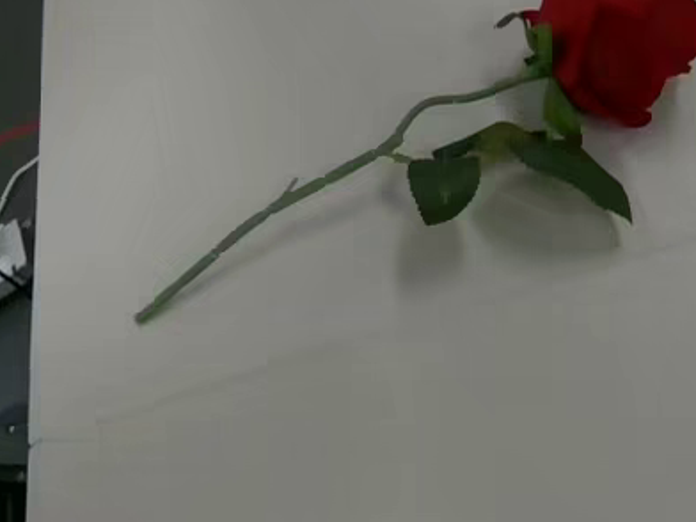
### Not the length, the width: how wide is the big leaf at <437, 192>?
2.8 cm

### Which is the far one, the big leaf at <437, 192> or the green stem at <387, 148>?
The green stem

